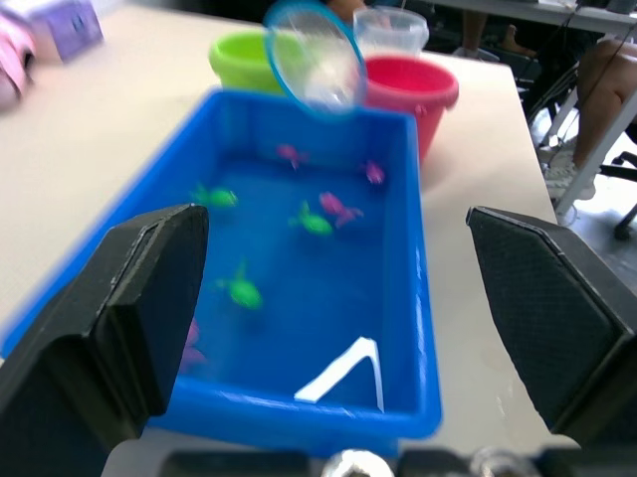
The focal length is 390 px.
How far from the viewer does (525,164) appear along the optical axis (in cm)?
45.9

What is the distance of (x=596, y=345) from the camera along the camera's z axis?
5.8 centimetres

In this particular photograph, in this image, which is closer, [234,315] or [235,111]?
[234,315]

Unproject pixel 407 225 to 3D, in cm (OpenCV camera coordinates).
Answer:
(5.7, -0.7, 24.0)

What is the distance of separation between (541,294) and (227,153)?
348 millimetres

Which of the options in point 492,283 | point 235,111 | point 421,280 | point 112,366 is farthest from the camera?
point 235,111

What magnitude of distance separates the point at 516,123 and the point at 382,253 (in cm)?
36.8

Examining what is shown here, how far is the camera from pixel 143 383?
0.214 ft

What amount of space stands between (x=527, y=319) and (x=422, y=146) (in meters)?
0.352

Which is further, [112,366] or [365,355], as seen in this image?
[365,355]

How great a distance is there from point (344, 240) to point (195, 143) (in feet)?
0.473

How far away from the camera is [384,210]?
341 mm

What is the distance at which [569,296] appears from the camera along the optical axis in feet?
0.207

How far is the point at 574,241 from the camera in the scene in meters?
0.070

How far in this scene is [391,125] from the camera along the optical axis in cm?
34.2

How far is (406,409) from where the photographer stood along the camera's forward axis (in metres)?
0.179

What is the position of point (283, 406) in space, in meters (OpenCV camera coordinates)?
(-0.013, 0.070, 0.160)
